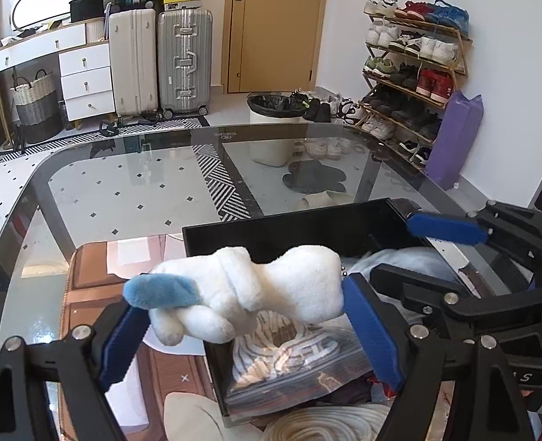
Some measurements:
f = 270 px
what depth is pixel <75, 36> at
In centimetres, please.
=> The depth is 98.2 centimetres.
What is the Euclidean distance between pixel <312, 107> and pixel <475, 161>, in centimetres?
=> About 118.8 centimetres.
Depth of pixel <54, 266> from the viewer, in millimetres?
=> That's 206 millimetres.
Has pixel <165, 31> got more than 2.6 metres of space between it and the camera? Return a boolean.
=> False
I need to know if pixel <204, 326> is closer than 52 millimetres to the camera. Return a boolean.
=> False
